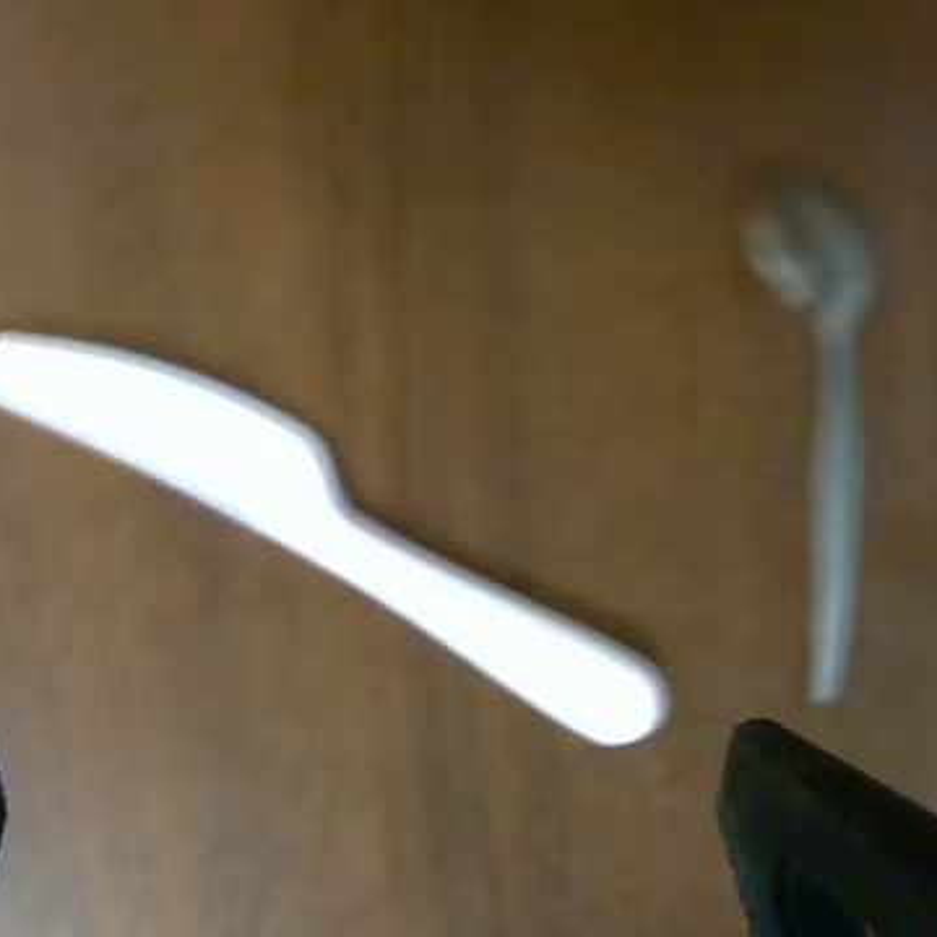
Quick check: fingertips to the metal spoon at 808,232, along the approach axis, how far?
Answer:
Roughly 14.1 cm ahead of the tips.
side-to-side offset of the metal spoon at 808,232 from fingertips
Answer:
It comes to 10.9 cm right.
